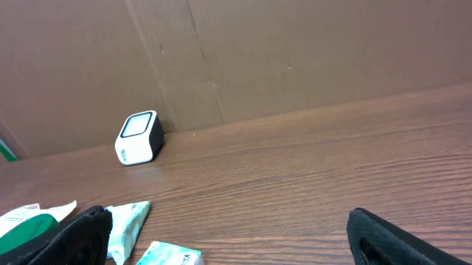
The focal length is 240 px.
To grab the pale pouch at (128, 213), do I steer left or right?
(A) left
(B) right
A

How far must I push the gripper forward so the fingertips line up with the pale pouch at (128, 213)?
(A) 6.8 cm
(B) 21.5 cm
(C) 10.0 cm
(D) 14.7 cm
B

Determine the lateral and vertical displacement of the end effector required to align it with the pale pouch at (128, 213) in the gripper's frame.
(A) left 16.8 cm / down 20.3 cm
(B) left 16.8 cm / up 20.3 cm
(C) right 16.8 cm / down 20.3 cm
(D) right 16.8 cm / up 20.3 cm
A

